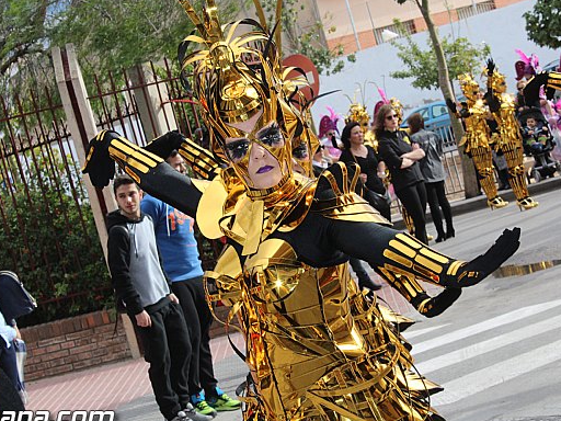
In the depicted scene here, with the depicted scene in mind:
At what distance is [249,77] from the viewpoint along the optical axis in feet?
13.3

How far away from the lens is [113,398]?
9.61 metres

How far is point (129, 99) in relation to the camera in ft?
38.0

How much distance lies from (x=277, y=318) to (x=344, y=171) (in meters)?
0.58

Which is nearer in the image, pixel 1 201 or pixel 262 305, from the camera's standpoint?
pixel 262 305

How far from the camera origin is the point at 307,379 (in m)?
3.89

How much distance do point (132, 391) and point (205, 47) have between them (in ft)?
19.4

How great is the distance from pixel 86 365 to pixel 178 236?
433 cm

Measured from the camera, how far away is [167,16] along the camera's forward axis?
17275 mm

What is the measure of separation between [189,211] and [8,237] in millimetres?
7805

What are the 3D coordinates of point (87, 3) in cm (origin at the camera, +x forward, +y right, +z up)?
(1702, -299, 319)

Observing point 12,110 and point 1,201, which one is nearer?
point 1,201

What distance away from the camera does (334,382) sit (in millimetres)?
3869

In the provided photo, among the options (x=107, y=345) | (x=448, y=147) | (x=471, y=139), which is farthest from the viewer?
(x=448, y=147)

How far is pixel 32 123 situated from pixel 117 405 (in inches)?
184

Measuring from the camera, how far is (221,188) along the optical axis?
433cm

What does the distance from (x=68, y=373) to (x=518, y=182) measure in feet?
25.8

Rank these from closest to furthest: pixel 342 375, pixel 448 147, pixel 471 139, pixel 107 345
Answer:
pixel 342 375, pixel 107 345, pixel 471 139, pixel 448 147

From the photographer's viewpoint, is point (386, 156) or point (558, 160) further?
point (558, 160)

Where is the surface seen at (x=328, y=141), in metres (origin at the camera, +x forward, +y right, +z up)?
(19.72, 0.86, 1.23)

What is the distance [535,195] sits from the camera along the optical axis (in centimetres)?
1911

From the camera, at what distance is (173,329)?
24.6 ft

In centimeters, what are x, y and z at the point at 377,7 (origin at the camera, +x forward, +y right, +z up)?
(4889, 432, 906)
